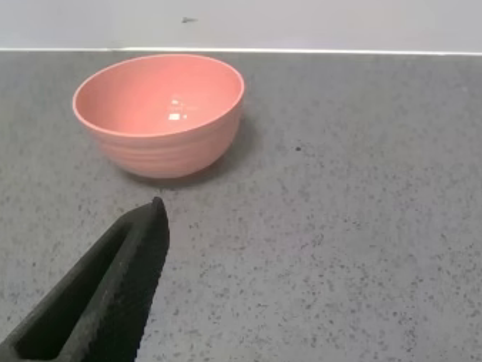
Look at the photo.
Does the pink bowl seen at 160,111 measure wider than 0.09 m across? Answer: Yes
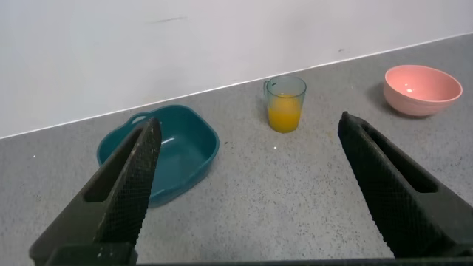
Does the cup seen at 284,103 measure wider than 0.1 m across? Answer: No
